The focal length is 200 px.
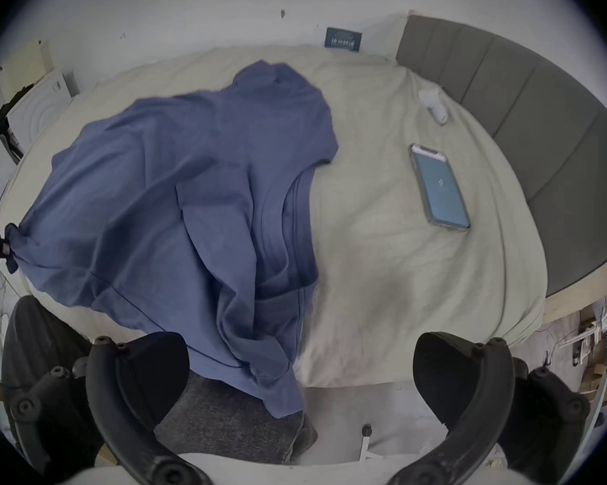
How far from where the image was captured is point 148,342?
7.2 centimetres

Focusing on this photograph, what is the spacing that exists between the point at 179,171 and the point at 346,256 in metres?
0.21

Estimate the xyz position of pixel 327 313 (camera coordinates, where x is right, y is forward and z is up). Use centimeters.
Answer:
(1.9, 15.8, -5.8)

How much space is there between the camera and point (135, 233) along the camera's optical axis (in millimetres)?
167

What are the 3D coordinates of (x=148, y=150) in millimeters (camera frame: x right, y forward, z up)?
(-232, 225, 137)

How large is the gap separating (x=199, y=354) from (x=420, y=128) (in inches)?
18.35

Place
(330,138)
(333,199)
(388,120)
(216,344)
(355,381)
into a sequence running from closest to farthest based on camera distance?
(355,381), (216,344), (333,199), (330,138), (388,120)

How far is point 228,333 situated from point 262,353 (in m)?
0.04

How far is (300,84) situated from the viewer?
324mm

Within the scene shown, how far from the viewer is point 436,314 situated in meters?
0.16

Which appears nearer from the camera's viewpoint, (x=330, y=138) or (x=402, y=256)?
(x=402, y=256)

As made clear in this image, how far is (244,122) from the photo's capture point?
257mm

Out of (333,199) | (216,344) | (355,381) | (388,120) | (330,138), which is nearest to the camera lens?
(355,381)

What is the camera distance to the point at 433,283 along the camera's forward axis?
173 mm

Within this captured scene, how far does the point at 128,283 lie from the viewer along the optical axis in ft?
0.48

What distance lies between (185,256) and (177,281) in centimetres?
2.6

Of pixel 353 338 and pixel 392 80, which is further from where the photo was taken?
pixel 392 80

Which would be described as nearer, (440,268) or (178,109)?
(440,268)

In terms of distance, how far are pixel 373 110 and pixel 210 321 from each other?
1.321 feet

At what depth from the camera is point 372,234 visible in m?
0.19

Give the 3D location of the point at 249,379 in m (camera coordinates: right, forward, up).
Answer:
(-0.051, 0.162, -0.131)

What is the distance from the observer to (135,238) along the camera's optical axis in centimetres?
16.5

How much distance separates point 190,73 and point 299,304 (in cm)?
65.0
